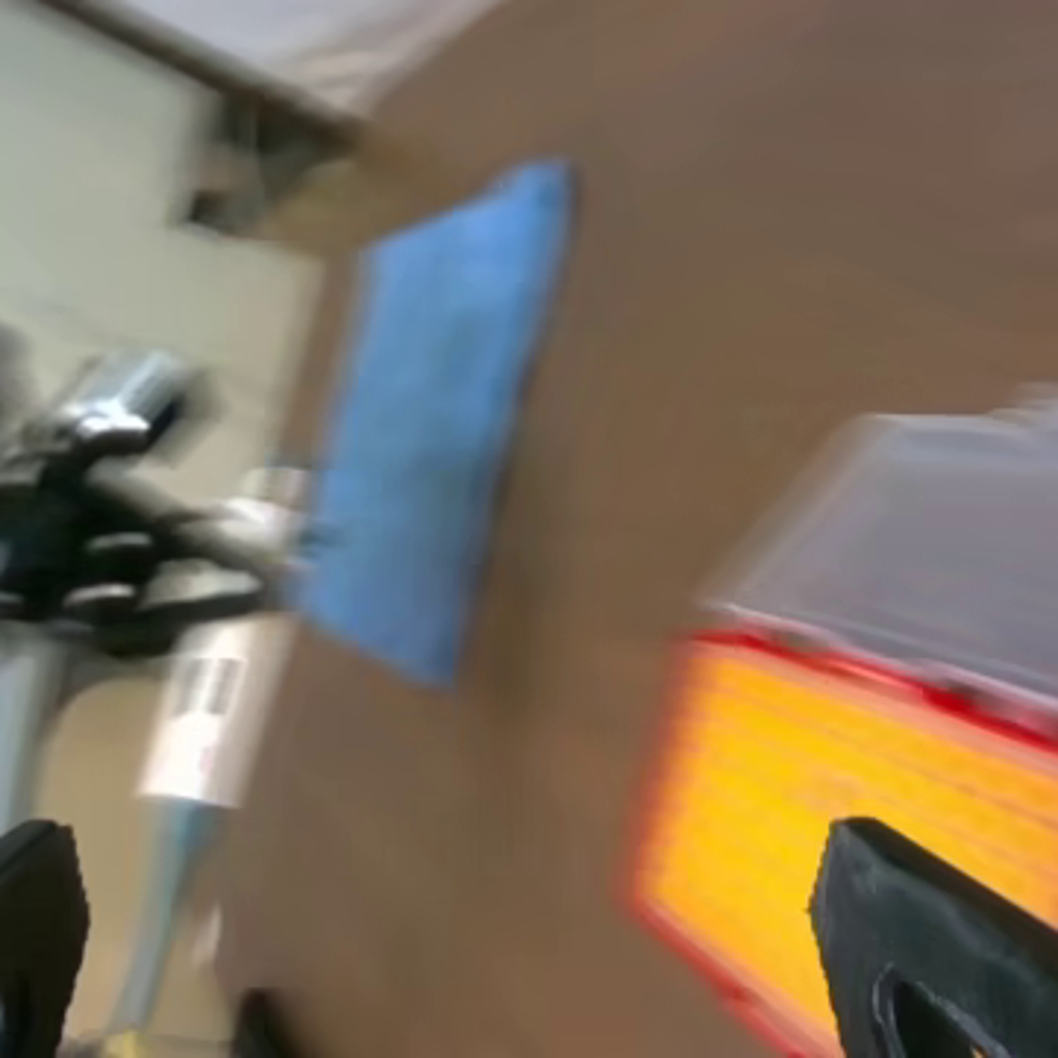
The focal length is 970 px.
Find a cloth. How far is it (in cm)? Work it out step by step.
Pixel: (439, 412)
Opposite edges: (362, 651), (482, 191)
Apparent span = √((482 - 362)² + (651 - 191)²) = 475 px
Real span ≈ 33.0 cm
Distance from the camera = focal length × real span / apparent span = 970 × 33.0 / 475 = 67.4 cm
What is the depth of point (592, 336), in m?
0.50
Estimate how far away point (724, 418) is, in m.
0.39
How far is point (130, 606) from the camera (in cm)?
39.4
